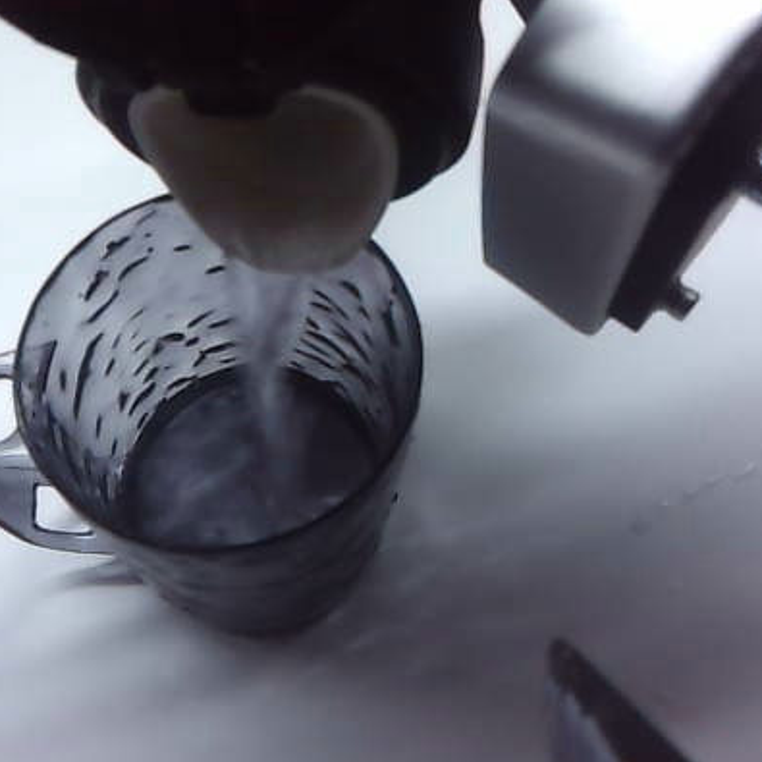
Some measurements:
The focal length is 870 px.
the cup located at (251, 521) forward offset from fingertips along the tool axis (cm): 12.0
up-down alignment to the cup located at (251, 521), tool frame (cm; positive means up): -8.6
